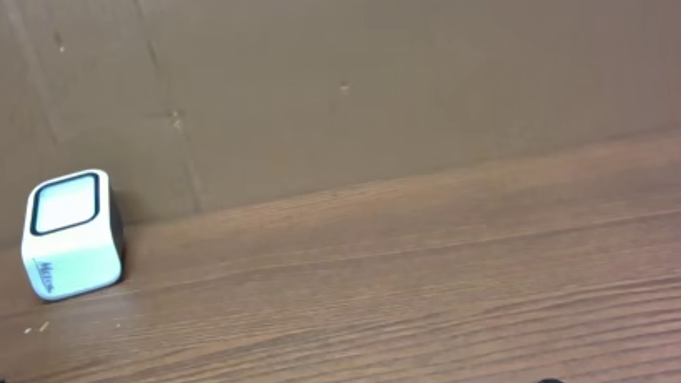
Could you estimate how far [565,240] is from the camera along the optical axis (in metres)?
0.47

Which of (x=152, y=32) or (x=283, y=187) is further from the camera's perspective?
(x=283, y=187)

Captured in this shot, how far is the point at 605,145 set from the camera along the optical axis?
2.034ft

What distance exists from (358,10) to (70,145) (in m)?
0.36

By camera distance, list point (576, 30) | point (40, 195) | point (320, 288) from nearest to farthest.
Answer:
point (320, 288) < point (40, 195) < point (576, 30)

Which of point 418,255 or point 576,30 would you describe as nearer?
point 418,255

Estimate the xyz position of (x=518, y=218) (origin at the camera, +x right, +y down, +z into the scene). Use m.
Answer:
(0.157, 0.025, 0.509)

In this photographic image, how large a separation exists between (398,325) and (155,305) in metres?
0.22

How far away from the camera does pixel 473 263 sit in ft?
1.50

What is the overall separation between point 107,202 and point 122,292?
9.4 cm

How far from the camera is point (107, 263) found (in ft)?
1.64

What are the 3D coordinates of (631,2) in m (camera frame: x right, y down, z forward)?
(0.280, -0.183, 0.569)

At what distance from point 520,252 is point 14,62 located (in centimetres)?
55.1

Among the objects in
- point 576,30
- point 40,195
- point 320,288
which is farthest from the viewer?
point 576,30

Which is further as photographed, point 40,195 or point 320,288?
point 40,195

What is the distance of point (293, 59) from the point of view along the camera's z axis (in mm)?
574

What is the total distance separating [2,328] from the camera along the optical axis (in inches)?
18.58

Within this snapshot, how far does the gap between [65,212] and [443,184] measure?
1.303 feet

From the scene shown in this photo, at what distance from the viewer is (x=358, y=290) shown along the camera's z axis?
445 mm

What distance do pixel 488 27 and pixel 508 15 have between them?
0.02 meters

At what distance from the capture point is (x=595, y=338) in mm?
359

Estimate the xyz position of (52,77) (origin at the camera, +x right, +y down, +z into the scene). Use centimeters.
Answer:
(-32.1, -12.8, 56.8)

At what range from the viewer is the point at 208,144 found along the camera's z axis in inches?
23.92
